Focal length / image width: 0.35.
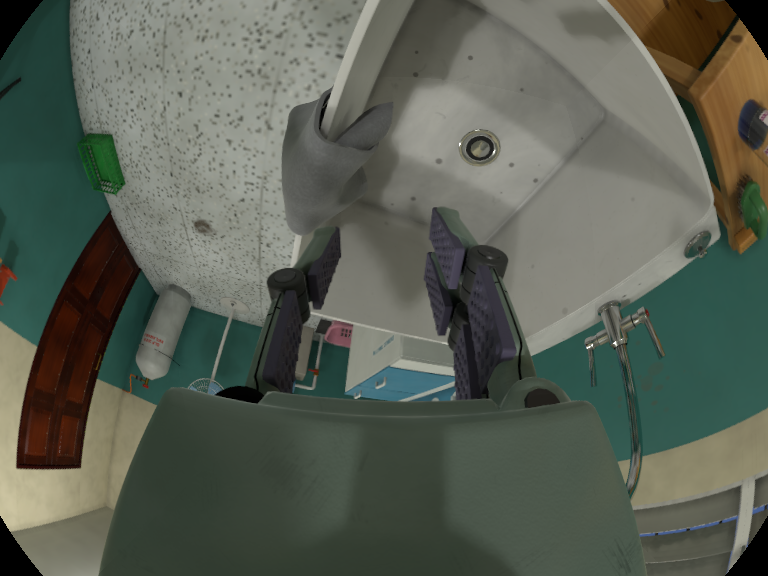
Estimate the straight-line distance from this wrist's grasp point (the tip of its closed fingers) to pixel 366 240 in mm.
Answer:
469

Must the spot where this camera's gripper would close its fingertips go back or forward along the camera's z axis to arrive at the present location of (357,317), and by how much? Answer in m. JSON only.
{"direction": "forward", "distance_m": 0.368}

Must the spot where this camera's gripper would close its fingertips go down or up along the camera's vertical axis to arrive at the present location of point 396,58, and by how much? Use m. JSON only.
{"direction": "up", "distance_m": 0.383}

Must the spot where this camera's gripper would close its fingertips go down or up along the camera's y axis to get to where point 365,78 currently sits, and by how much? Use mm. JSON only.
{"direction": "up", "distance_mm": 232}

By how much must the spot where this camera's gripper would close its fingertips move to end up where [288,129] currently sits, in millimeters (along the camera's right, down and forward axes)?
(-110, -169, 130)

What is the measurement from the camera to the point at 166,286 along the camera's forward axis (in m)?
2.21

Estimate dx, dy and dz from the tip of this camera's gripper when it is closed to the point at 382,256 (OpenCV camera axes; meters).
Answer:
(-0.003, -0.055, 0.454)

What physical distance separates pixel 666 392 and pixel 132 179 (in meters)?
2.66

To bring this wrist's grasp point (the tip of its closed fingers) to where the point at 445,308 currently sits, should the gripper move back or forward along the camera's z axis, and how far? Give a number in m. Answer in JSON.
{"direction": "back", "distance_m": 0.021}

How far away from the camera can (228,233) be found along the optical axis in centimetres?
153.5

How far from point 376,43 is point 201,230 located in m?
1.81

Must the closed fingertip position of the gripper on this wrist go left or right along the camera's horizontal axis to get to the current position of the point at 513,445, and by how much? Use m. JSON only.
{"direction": "right", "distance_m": 0.019}

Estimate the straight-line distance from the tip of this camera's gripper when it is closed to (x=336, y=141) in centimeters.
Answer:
16.1

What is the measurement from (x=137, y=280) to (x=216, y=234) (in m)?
1.45

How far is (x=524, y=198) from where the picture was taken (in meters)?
0.57

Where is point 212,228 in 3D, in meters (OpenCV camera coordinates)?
(-1.129, -0.392, 1.495)

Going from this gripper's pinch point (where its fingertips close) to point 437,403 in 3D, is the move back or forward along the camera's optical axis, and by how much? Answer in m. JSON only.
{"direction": "back", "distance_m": 0.085}

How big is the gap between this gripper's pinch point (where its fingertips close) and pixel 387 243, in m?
0.48

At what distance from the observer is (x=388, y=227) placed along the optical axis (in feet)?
2.07

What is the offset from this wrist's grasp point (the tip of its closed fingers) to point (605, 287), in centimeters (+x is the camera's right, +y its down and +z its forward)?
(38.2, 1.3, 22.5)
